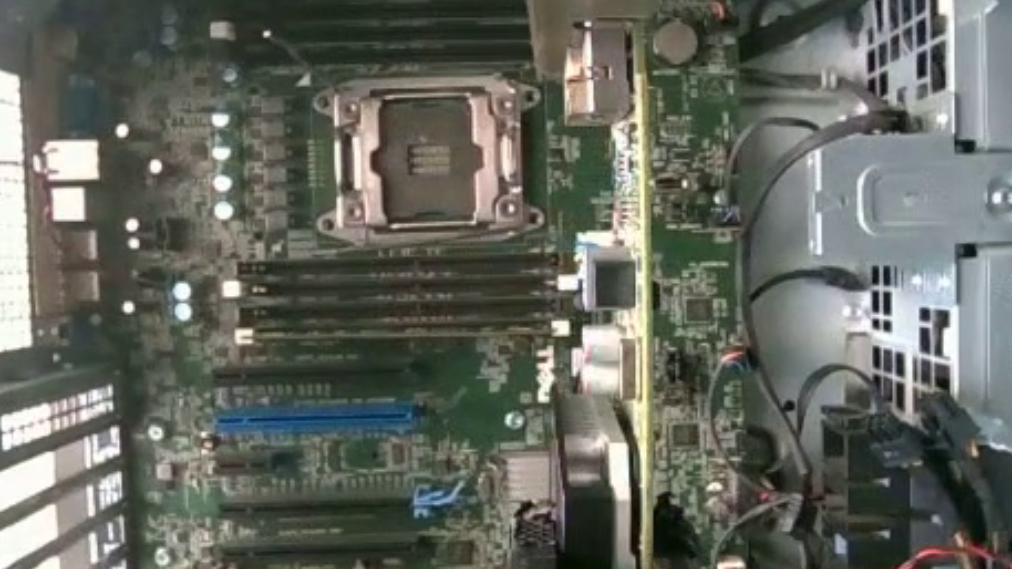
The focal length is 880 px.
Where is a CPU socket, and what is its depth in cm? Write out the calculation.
Location: (424, 142)
Opposite edges: (336, 161), (522, 158)
Span in pixels = sqrt((522 - 336)**2 + (161 - 158)**2) = 186 px
Real span ~ 8.4 cm
Distance = focal length * real span / span in pixels = 880 * 8.4 / 186 = 39.7 cm
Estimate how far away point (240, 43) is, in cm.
39.0
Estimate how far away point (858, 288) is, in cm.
41.6
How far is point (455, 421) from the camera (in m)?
0.404
